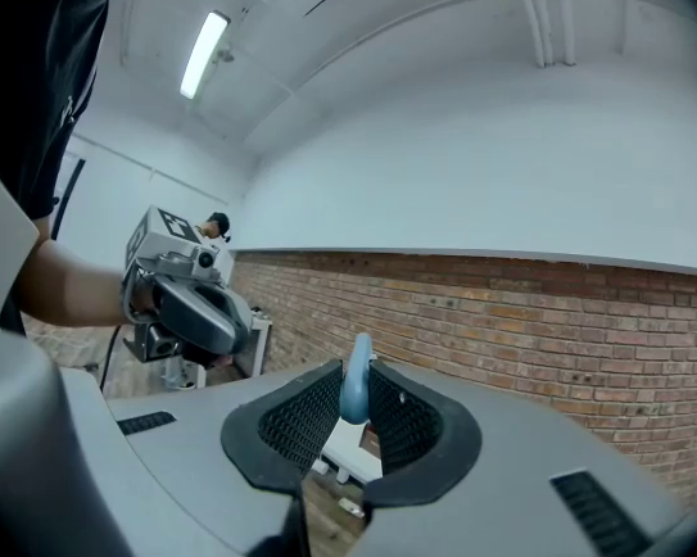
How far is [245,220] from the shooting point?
7.243 feet

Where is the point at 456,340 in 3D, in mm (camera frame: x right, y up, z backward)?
(448, -264, -735)

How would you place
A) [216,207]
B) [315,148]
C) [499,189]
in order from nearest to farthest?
[499,189] < [315,148] < [216,207]

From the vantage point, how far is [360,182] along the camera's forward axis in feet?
3.613

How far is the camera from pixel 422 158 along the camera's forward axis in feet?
2.820

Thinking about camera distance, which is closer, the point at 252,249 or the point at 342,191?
the point at 342,191

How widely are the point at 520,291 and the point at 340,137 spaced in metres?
1.580

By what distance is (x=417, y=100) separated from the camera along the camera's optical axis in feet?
3.074

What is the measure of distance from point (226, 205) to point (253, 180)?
541 millimetres

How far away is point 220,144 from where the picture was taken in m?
2.167

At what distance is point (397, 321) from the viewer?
921mm

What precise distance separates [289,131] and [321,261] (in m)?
1.831

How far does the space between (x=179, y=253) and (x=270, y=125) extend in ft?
8.619

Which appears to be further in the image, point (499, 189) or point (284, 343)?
point (284, 343)

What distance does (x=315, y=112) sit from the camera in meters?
1.631

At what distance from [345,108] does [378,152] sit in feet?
2.914

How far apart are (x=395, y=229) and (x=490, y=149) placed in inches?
23.08

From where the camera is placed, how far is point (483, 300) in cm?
69.9

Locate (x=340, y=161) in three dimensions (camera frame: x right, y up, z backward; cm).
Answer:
(-5.8, 85.4, -127.0)

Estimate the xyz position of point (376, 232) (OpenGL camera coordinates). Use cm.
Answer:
(14.3, 23.0, -95.4)

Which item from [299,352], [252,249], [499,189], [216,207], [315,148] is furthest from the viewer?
[216,207]

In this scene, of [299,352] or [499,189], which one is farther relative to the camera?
[299,352]

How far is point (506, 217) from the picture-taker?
58.8cm
